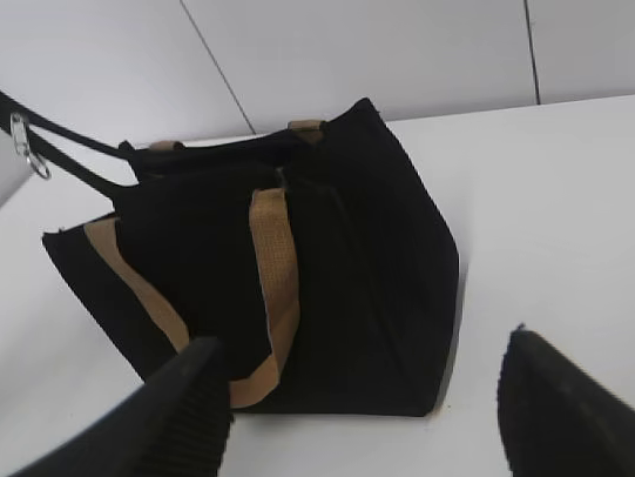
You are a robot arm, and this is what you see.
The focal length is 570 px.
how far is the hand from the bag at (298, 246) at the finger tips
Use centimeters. approximately 24.3 cm
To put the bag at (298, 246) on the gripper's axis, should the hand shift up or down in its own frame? down
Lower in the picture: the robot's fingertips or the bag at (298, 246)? the robot's fingertips
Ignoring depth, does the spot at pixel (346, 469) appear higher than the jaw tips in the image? no
